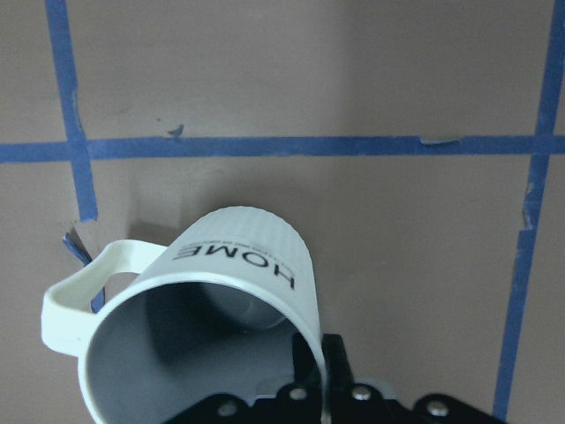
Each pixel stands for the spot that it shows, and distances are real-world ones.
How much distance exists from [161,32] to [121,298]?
5.15 inches

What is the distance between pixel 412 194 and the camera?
0.219m

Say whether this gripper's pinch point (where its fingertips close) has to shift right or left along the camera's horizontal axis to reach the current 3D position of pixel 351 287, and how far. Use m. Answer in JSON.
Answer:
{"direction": "right", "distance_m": 0.026}

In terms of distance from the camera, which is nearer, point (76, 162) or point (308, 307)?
point (308, 307)

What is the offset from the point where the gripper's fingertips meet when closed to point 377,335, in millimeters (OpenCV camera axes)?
(42, 14, 82)

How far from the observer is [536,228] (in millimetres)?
225

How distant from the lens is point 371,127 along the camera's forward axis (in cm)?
20.9

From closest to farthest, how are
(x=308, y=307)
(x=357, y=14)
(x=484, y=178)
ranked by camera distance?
(x=308, y=307)
(x=357, y=14)
(x=484, y=178)

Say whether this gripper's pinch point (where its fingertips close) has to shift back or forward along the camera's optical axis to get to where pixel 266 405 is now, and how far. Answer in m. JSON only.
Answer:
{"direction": "back", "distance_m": 0.047}

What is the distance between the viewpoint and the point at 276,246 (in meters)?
0.177

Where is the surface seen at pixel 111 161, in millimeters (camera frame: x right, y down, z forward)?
(-90, -27, 213)

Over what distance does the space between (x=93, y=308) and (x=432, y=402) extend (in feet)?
0.653

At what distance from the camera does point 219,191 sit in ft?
0.713

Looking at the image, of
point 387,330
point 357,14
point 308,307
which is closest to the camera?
point 308,307

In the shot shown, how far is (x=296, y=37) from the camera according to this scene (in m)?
0.197

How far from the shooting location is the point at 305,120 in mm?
208

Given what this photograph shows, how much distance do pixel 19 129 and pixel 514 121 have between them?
9.93 inches

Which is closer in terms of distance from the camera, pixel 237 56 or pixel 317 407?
pixel 317 407

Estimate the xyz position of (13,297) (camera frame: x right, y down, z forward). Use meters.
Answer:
(-0.155, 0.048, 0.233)

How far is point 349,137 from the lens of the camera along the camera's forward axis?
0.690 ft

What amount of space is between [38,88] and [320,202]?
153 millimetres

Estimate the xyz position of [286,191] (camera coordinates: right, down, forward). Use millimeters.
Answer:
(1, -12, 218)

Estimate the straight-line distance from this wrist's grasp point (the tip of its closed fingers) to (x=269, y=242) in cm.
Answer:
5.1

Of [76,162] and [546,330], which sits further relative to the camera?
[546,330]

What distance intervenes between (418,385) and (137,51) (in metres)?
0.246

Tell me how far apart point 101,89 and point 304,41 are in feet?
0.337

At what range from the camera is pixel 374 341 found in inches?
9.59
